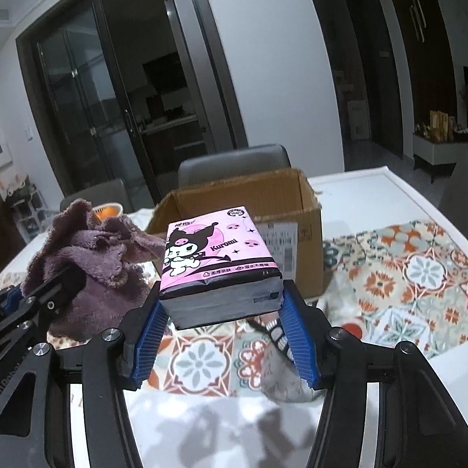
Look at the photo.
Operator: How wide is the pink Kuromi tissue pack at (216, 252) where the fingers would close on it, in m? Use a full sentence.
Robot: Side to side, the width of the pink Kuromi tissue pack at (216, 252) is about 0.049 m.
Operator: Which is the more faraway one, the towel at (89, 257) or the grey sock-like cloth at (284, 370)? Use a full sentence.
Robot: Comparing how far the towel at (89, 257) and the grey sock-like cloth at (284, 370) are from the camera, the farther is the grey sock-like cloth.
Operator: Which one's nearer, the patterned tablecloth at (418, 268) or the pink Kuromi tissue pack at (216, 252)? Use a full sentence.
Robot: Between the patterned tablecloth at (418, 268) and the pink Kuromi tissue pack at (216, 252), the one that comes first in depth is the pink Kuromi tissue pack.
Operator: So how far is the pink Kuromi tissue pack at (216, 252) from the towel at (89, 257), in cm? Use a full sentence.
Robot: The segment joining the pink Kuromi tissue pack at (216, 252) and the towel at (89, 257) has a length of 8.7 cm.
